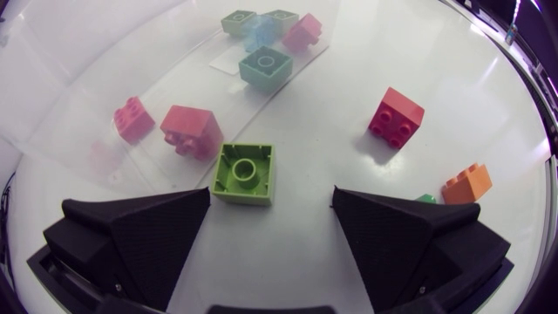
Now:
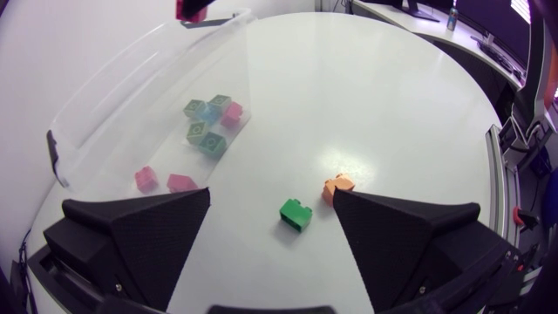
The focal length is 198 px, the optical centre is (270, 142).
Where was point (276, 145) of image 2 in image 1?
[374, 93]
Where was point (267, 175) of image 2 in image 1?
[363, 140]
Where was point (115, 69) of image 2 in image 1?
out of view
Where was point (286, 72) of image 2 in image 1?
[368, 13]
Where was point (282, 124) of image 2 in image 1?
[377, 66]
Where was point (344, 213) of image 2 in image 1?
on the gripper
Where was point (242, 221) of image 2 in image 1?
[312, 227]
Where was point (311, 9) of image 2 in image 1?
out of view
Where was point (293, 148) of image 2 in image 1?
hidden
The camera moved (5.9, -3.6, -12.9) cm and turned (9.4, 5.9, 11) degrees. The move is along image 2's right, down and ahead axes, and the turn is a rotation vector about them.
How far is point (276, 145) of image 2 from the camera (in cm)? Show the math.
In image 1: (374, 93)
Lens distortion: too large to triangulate
Depth by eye ≈ 29.9 cm
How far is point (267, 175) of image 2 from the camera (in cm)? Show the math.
In image 1: (363, 140)
Lens distortion: too large to triangulate
Depth by eye ≈ 26.8 cm
